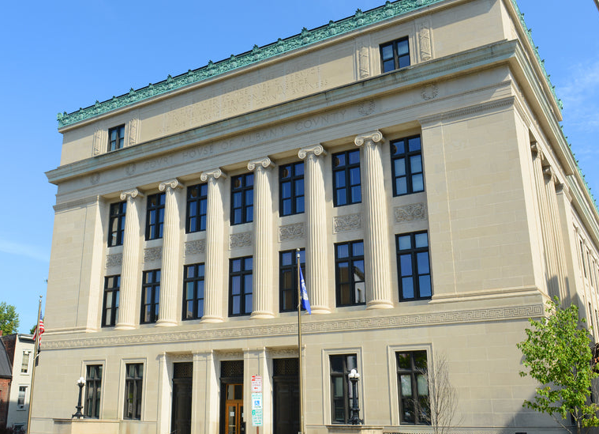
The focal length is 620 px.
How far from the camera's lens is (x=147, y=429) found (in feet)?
111

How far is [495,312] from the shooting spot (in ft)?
85.2

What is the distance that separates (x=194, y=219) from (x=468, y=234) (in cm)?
1694

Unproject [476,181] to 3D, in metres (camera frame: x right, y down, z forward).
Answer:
(7.99, -1.61, 27.91)

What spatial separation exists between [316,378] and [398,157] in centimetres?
1154

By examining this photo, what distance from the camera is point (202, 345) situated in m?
33.5

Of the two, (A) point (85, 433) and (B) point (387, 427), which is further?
(A) point (85, 433)

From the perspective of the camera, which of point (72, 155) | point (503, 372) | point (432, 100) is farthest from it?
point (72, 155)

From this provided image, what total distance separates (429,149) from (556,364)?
520 inches

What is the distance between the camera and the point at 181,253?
36671mm

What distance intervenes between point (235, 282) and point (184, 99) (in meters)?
12.4

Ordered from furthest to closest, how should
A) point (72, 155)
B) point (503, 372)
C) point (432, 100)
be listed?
point (72, 155)
point (432, 100)
point (503, 372)

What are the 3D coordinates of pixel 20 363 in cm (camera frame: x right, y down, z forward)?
(-2939, 1535, 6500)

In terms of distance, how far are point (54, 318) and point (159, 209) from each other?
10.3 m

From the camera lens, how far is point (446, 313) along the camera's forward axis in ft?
88.5

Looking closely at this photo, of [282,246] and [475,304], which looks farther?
[282,246]

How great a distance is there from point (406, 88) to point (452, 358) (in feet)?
42.5

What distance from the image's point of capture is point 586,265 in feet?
155

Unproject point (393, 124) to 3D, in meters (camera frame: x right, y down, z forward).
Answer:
(4.62, -4.55, 30.38)

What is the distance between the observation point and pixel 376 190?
3023 centimetres

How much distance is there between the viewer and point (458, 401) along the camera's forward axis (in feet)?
84.7

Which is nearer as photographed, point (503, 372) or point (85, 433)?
point (503, 372)

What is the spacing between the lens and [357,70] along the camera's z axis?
106 ft
